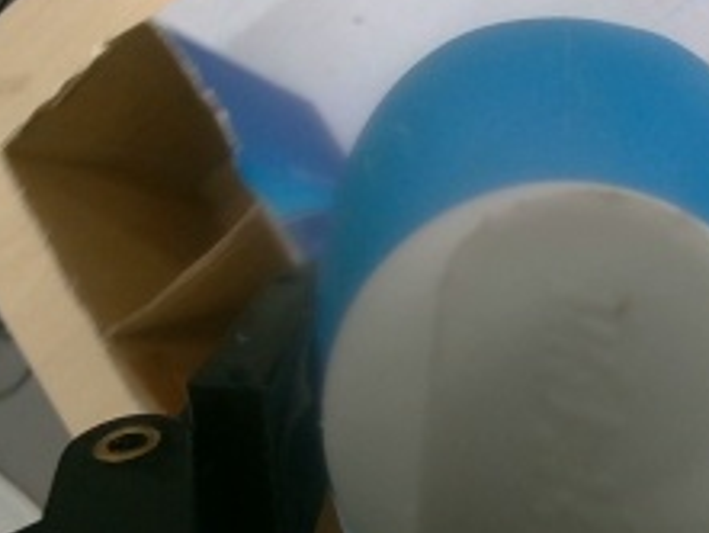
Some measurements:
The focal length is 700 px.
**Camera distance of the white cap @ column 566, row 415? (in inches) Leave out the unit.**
2.4

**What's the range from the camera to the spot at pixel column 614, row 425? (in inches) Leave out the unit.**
2.4

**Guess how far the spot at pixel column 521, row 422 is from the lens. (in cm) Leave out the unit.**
6.2

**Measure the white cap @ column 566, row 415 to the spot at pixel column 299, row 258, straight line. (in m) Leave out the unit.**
0.232

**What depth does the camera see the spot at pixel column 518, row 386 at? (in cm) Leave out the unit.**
6.2

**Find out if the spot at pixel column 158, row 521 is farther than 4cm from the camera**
Yes.

